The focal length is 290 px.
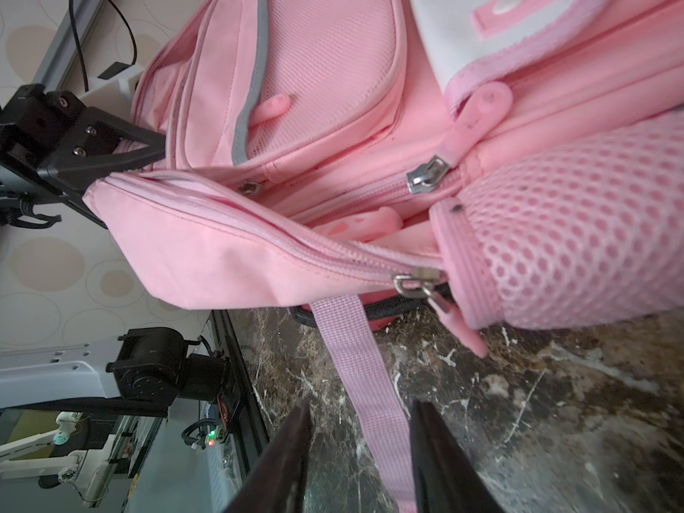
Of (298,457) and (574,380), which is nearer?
(298,457)

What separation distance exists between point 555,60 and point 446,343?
0.530 feet

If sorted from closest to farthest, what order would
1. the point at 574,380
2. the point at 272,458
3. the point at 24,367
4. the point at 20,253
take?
the point at 272,458 → the point at 574,380 → the point at 24,367 → the point at 20,253

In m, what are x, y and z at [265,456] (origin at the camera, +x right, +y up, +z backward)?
(-0.018, -0.045, -0.072)

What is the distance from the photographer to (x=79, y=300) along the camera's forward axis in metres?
0.65

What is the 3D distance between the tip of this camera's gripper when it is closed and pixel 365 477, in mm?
159

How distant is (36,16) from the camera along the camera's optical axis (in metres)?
0.54

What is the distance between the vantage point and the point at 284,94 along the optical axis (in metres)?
0.17

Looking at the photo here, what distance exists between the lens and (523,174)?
3.21 inches

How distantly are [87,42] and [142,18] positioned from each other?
110 millimetres

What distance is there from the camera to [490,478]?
15.1 cm

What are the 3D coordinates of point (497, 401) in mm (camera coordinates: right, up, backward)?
(90, -78, -161)

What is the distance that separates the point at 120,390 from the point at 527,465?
1.514 feet

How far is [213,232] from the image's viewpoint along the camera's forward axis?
0.454 feet

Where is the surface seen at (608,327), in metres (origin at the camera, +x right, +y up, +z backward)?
(0.131, -0.032, -0.132)

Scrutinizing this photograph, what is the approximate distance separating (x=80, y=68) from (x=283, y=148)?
689 mm

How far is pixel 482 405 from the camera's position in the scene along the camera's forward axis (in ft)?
0.55

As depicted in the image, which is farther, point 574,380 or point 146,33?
point 146,33

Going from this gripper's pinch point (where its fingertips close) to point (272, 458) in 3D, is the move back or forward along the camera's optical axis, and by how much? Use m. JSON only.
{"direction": "back", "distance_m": 0.025}

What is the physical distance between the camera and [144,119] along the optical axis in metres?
0.25

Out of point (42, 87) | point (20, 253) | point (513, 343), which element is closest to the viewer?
point (513, 343)

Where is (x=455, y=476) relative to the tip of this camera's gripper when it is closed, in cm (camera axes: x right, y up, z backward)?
(1.8, 0.4, 3.3)

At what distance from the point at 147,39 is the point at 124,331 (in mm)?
593

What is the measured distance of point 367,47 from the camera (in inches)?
5.69

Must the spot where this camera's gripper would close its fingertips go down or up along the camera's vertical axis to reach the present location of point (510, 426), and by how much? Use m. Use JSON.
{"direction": "down", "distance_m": 0.037}

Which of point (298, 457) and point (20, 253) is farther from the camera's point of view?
point (20, 253)
